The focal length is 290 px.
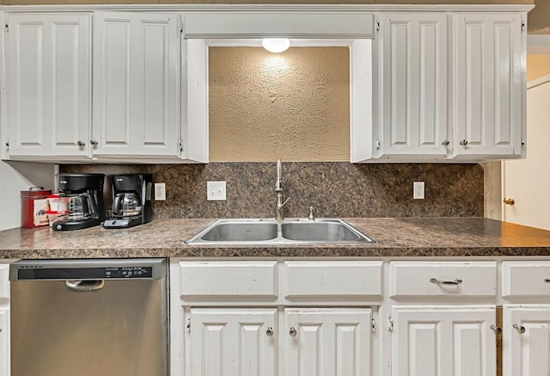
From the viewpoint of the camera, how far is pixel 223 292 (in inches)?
47.7

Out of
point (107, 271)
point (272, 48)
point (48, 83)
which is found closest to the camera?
point (107, 271)

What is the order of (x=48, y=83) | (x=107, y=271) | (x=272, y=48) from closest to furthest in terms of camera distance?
1. (x=107, y=271)
2. (x=48, y=83)
3. (x=272, y=48)

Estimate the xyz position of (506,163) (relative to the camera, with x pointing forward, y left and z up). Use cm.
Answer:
(288, -229, 25)

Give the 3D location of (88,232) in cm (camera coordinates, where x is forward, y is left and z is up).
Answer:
(152, 97, -23)

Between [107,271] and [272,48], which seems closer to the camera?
[107,271]

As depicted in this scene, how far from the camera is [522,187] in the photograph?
2684mm

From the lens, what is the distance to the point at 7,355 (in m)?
1.23

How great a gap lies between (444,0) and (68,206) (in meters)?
2.42

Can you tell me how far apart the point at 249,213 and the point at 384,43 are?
1276 mm

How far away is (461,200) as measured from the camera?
6.39 feet

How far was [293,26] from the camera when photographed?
5.17 feet

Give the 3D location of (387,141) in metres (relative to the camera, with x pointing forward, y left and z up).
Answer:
(1.57, -0.61, 0.25)

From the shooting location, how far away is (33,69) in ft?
5.10

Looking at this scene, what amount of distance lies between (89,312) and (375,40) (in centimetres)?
187

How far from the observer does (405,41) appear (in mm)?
1560

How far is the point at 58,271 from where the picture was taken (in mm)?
1165

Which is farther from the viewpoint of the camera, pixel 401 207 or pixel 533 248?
pixel 401 207

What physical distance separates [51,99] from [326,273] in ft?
5.51

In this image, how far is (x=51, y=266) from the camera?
1171mm

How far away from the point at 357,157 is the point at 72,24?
178 cm

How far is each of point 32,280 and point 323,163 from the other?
163 cm

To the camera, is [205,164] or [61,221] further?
[205,164]
